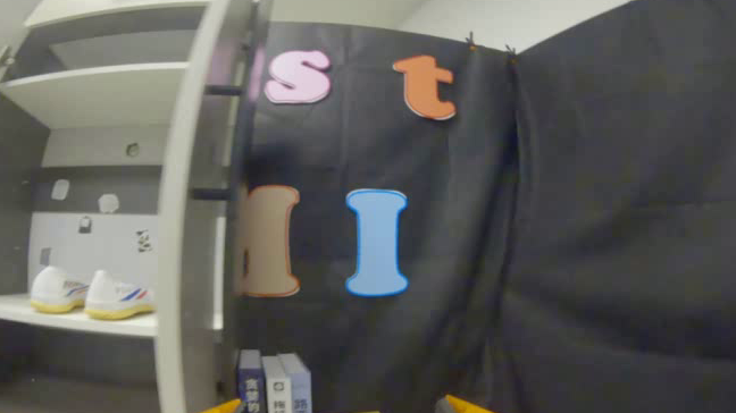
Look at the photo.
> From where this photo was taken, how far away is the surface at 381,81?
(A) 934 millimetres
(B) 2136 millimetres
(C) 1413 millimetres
(A) 934 millimetres
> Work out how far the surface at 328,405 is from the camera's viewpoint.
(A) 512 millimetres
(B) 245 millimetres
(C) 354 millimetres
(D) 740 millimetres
(D) 740 millimetres
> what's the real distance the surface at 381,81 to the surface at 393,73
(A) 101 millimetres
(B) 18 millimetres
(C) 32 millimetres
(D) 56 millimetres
(D) 56 millimetres
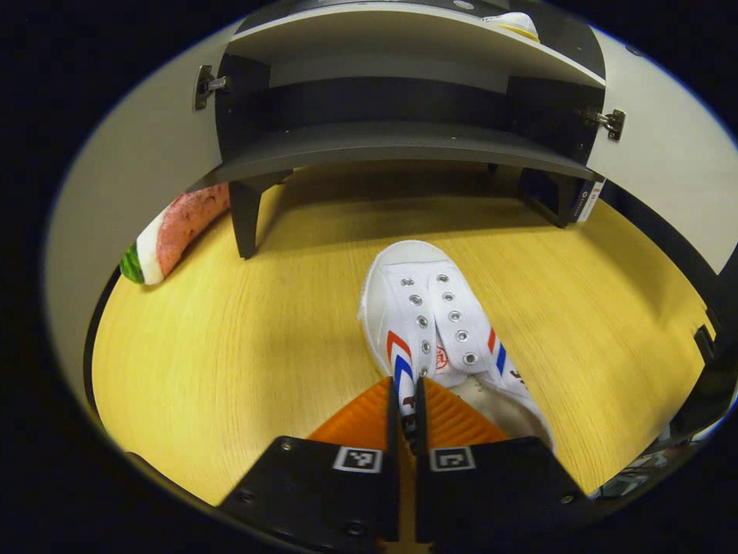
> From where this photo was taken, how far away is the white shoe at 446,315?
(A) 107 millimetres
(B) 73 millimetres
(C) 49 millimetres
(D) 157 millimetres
(D) 157 millimetres
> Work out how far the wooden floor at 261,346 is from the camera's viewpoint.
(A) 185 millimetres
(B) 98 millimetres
(A) 185 millimetres
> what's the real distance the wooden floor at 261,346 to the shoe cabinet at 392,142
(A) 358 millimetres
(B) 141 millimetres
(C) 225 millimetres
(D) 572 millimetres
(C) 225 millimetres
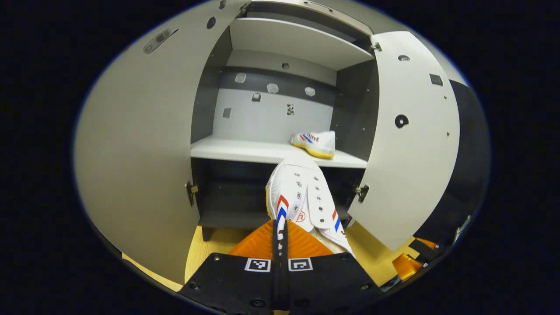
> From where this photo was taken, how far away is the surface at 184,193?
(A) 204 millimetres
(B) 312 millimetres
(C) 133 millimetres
(A) 204 millimetres
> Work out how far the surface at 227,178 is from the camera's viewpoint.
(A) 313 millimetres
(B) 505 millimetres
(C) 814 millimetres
(B) 505 millimetres
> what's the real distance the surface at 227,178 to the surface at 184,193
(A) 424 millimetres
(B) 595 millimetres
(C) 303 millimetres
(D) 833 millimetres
(C) 303 millimetres
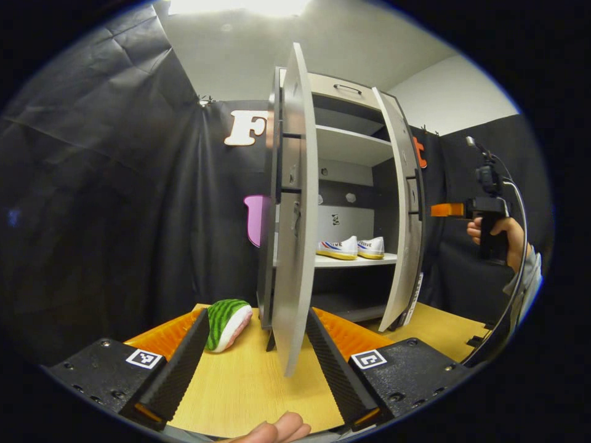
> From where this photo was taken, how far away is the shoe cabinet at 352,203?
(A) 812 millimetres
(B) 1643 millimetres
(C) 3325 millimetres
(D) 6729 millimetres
(A) 812 millimetres
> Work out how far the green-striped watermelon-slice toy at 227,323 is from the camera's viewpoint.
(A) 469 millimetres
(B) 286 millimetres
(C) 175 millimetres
(A) 469 millimetres
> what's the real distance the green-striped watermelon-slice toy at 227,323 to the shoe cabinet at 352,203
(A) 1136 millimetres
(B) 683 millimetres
(B) 683 millimetres
